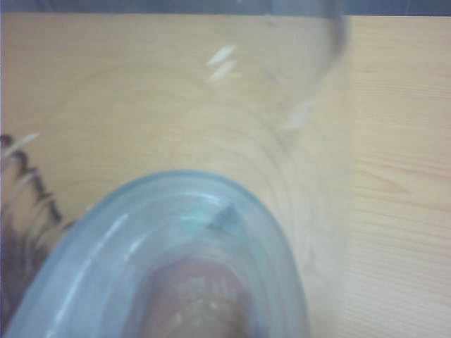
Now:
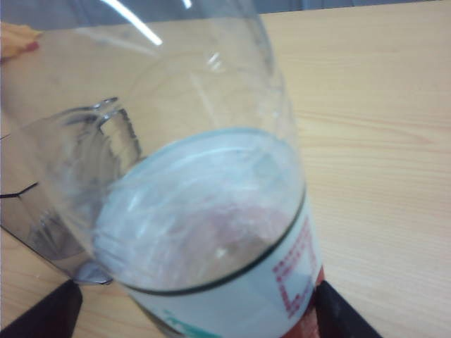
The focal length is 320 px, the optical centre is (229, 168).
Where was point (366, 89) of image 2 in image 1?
[334, 118]
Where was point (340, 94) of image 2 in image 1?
[305, 122]
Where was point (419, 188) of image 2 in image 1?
[390, 253]
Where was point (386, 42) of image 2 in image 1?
[357, 63]
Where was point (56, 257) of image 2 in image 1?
out of view
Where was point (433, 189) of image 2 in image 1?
[406, 256]
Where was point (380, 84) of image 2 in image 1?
[348, 112]
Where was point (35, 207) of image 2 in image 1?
out of view
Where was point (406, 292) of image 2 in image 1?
out of view
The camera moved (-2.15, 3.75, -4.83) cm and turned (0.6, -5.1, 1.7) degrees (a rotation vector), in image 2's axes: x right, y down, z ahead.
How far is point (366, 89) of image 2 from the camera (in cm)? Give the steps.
Match in image 1: (334, 118)
Lens distortion: small
Without the rotation = (334, 118) rotated by (-0.6, 5.1, -1.7) degrees = (365, 116)
Shift in y = 116 - 89 = 27 px
Pixels from centre = 116 - 168 = -52 px
Depth = (focal length · move down - pixels from centre · move ahead) / shift = (320 · 3.75 - (-52) · (-4.83)) / 27 = (1200 - 251.16) / 27 = 948.84 / 27 = 35.1 cm
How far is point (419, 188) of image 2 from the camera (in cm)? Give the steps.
Match in image 1: (390, 253)
Lens distortion: small
Without the rotation = (390, 253) rotated by (-0.6, 5.1, -1.7) degrees = (431, 256)
Shift in y = 256 - 188 = 68 px
Pixels from centre = 256 - 168 = 88 px
Depth = (focal length · move down - pixels from centre · move ahead) / shift = (320 · 3.75 - 88 · (-4.83)) / 68 = (1200 - (-425.04)) / 68 = 1625.04 / 68 = 23.9 cm
